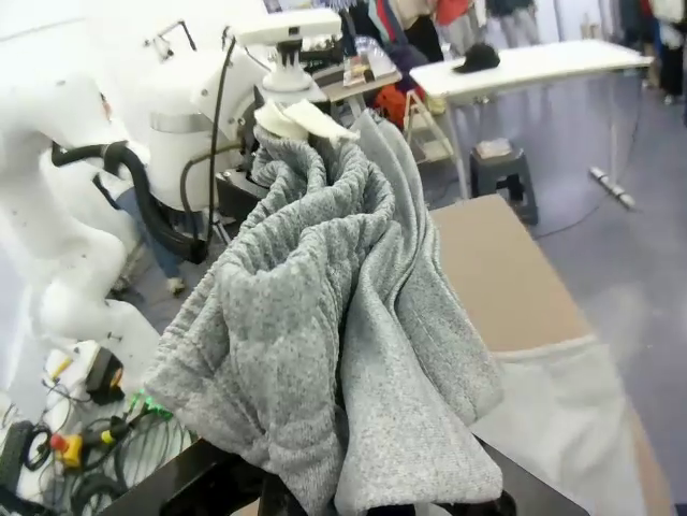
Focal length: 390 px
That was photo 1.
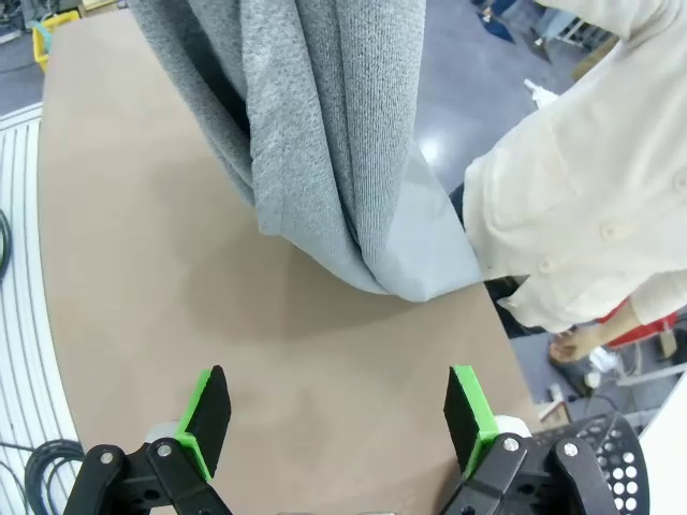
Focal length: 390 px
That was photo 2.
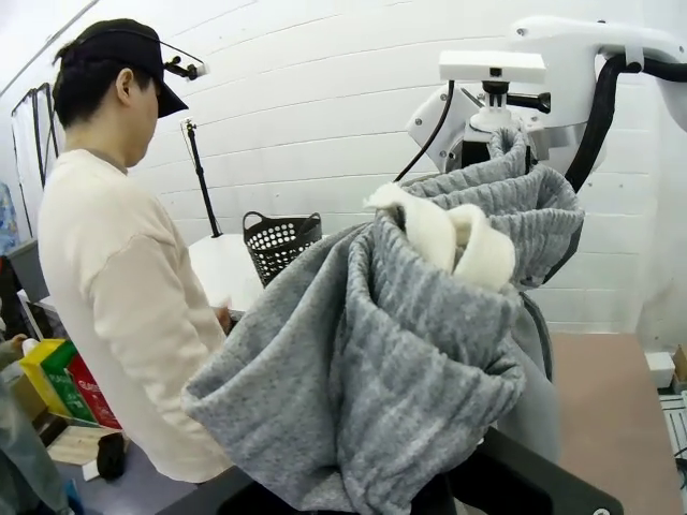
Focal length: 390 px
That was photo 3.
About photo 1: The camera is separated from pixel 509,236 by sixty-five centimetres.
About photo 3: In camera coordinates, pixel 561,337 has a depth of seventy-six centimetres.
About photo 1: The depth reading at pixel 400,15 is three hundred twenty-six centimetres.
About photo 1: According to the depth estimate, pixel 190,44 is two hundred eight centimetres from the camera.
